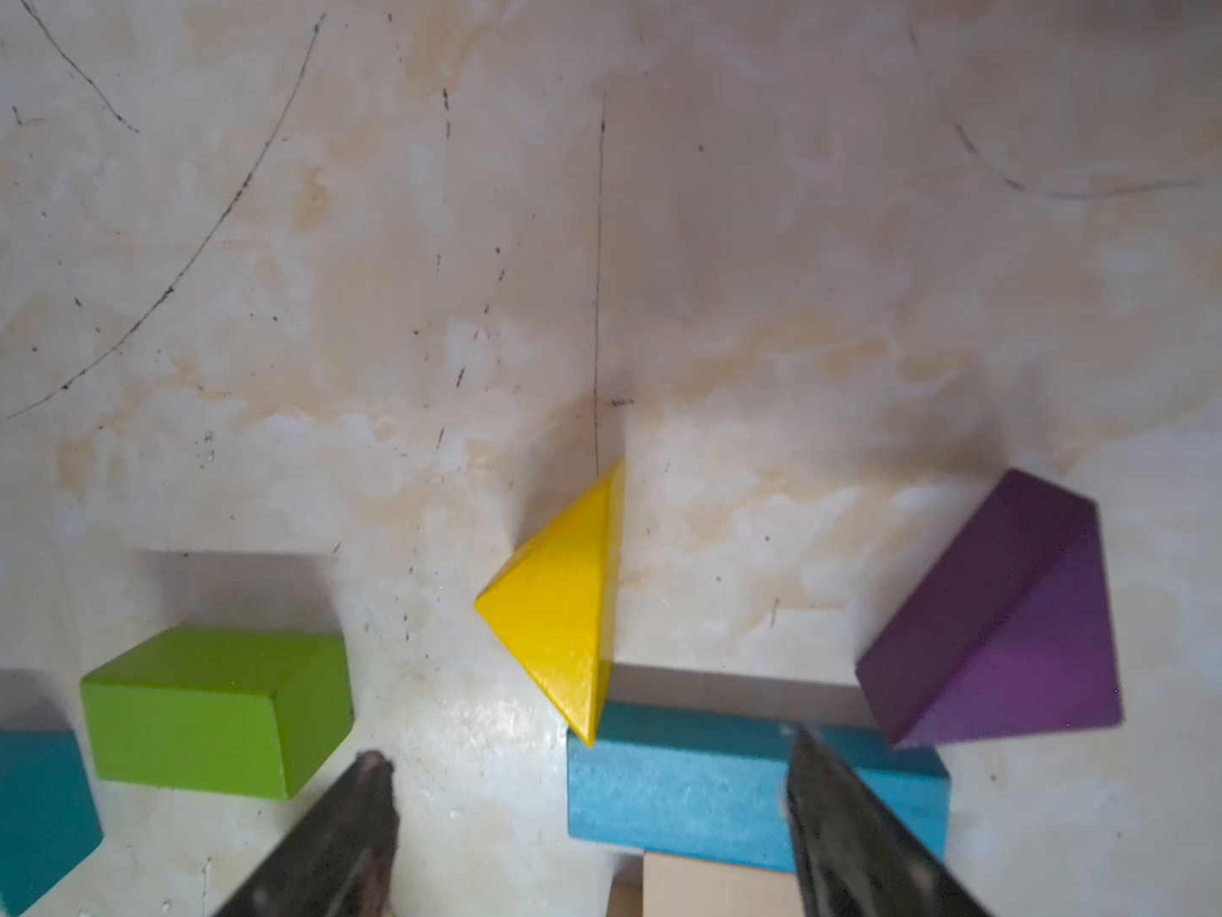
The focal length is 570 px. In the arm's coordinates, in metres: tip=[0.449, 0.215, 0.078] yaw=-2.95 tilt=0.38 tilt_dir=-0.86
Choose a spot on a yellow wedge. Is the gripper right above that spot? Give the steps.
Yellow wedge: pixel (557, 611)
Spot straight below the gripper: (639, 626)
Error right in the picture ≈ -0.015 m
Error up in the picture ≈ 0.014 m
Picture right, in the arm's axes = (cos(yaw), sin(yaw)) = (cos(-2.95), sin(-2.95)) = (-0.982, -0.190)
Picture up, in the arm's axes = (-sin(yaw), cos(yaw)) = (0.190, -0.982)
Move = error right × picture right + error up × picture up = -0.015 × (-0.982, -0.190) + 0.014 × (0.190, -0.982) = (0.017, -0.011) m
Target = tip + move = (0.449, 0.215) + (0.017, -0.011) = (0.466, 0.204) m
Length of the move = √(0.017² + (-0.011)²) = 0.02025 m
Lined up (within 0.02 m)? 0.02025 ≥ 0.02, so no
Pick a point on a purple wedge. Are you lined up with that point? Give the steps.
Purple wedge: pixel (1004, 633)
Spot straight below the gripper: (639, 626)
Error right in the picture ≈ 0.074 m
Error up in the picture ≈ 0.017 m
Picture right, in the arm's axes = (cos(yaw), sin(yaw)) = (cos(-2.95), sin(-2.95)) = (-0.982, -0.190)
Picture up, in the arm's axes = (-sin(yaw), cos(yaw)) = (0.190, -0.982)
Move = error right × picture right + error up × picture up = 0.074 × (-0.982, -0.190) + 0.017 × (0.190, -0.982) = (-0.069, -0.031) m
Target = tip + move = (0.449, 0.215) + (-0.069, -0.031) = (0.380, 0.184) m
Length of the move = √((-0.069)² + (-0.031)²) = 0.076 m
Lined up (within 0.02 m)? 0.076 ≥ 0.02, so no
